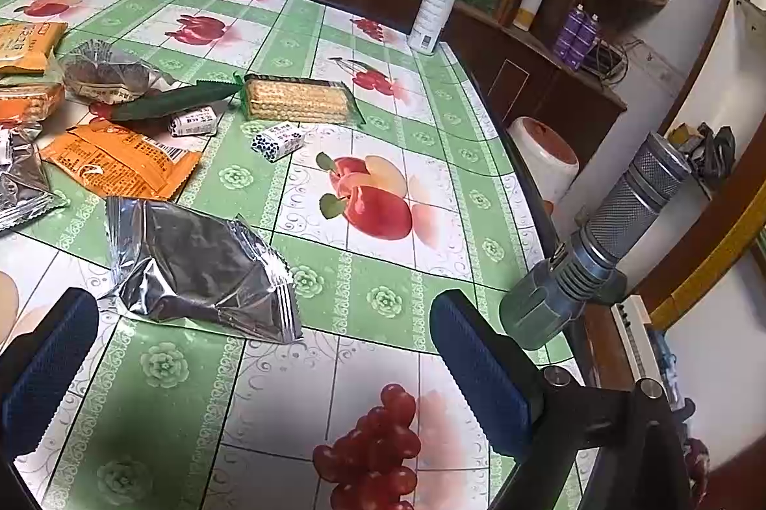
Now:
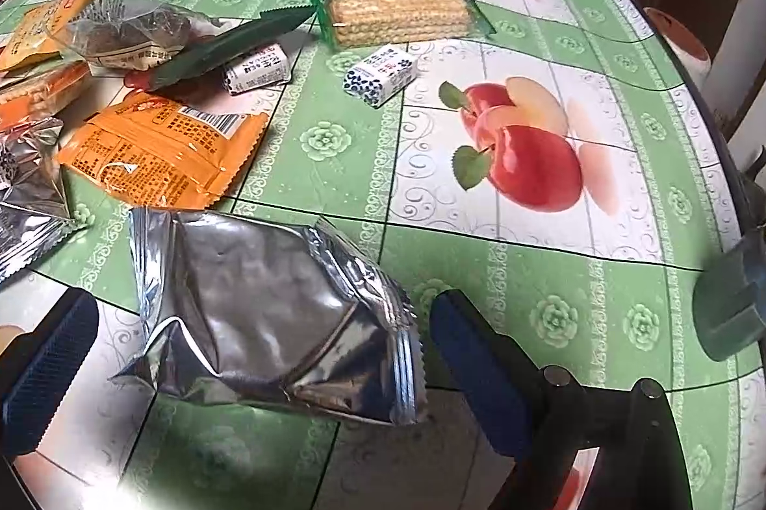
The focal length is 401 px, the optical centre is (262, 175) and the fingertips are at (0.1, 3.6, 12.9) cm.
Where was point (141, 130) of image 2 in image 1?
[114, 146]
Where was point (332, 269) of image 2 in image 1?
[245, 245]
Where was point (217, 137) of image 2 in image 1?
[168, 161]
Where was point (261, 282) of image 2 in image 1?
[201, 246]
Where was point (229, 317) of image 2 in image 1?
[181, 263]
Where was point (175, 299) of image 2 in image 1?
[147, 248]
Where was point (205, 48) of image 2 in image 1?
[161, 99]
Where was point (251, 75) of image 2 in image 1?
[191, 125]
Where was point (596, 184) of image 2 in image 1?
[422, 228]
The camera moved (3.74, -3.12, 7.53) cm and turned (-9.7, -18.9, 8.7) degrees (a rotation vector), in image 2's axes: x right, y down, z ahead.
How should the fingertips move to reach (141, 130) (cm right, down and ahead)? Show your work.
Same point in image 1: (114, 146)
Lens distortion: small
With the camera's turn undone = (114, 146) rotated by (9.7, 18.9, -8.7) degrees = (243, 92)
Disparity in x = 243 - 141 = 102 px
Pixels from centre = 243 - 262 = -19 px
Depth = (focal length × move right - pixels from centre × move ahead) / disparity = (401 × 3.74 - (-19) × 7.53) / 102 = (1499.74 - (-143.07)) / 102 = 1642.81 / 102 = 16.1 cm
Right of the camera ≈ -5.0 cm
Down from the camera ≈ -1.9 cm
From the fingertips = (right, down, depth) - fingertips = (-5.0, -1.9, 16.1) - (0.1, 3.6, 12.9) = (-5.1, -5.5, 3.2) cm
Between the fingers? no
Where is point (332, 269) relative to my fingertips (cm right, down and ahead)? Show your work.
Same point in image 1: (245, 245)
Lens distortion: small
With the camera's turn undone = (245, 245) rotated by (9.7, 18.9, -8.7) degrees = (386, 169)
Disparity in y = 169 - 269 = -100 px
Pixels from centre = 169 - 175 = -6 px
Depth = (focal length × move down - pixels from centre × move ahead) / disparity = (401 × (-3.12) - (-6) × 7.53) / (-100) = (-1251.12 - (-45.18)) / (-100) = -1205.94 / (-100) = 12.1 cm
Right of the camera = (x - centre x) × depth / focal length = (332 - 262) × 12.1 / 401 = 2.1 cm
Down from the camera = (y - centre y) × depth / focal length = (269 - 175) × 12.1 / 401 = 2.8 cm
From the fingertips = (right, down, depth) - fingertips = (2.1, 2.8, 12.1) - (0.1, 3.6, 12.9) = (2.0, -0.8, -0.8) cm
Between the fingers? maybe
